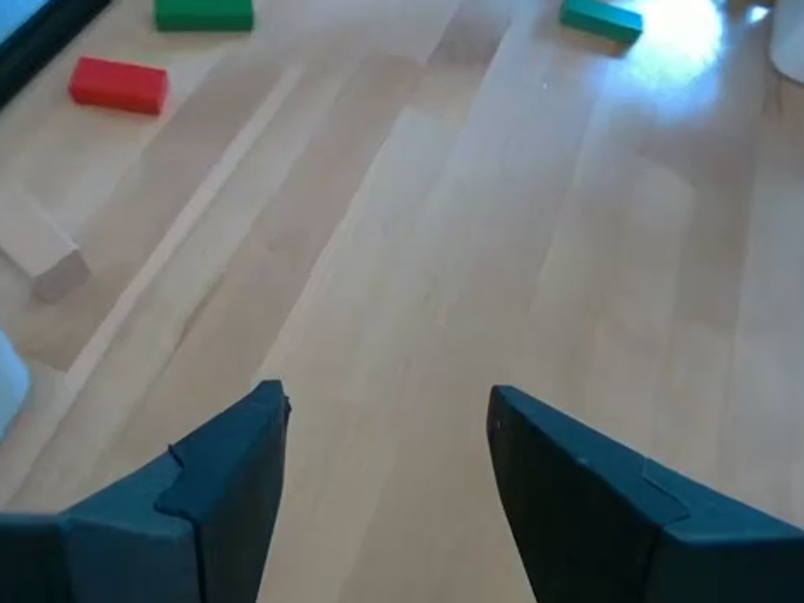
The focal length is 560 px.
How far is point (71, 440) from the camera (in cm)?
29.7
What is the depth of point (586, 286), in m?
0.386
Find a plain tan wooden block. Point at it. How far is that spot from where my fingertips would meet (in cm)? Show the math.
Where the fingertips would meet: at (390, 413), depth ≈ 11.0 cm
Plain tan wooden block: at (21, 229), depth ≈ 31.2 cm
Ahead = object depth − fingertip depth = 31.2 − 11.0 = 20.2 cm
Right of the fingertips ≈ -18.9 cm
Down from the fingertips ≈ -6.8 cm
Total distance = √(ahead² + right² + down²) = √(20.2² + (-18.9)² + (-6.8)²) = 28.5 cm
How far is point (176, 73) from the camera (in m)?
0.414
